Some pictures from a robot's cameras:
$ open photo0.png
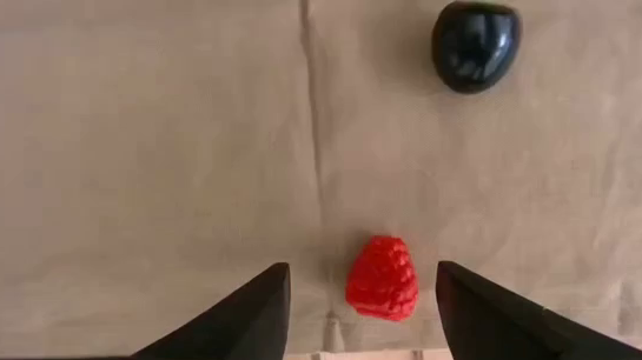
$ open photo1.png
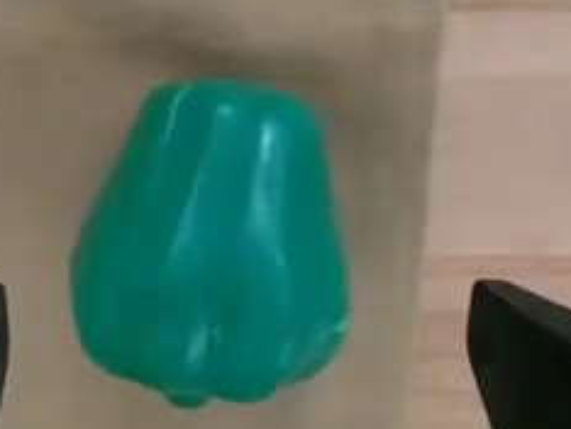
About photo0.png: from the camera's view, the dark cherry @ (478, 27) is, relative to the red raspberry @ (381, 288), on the right.
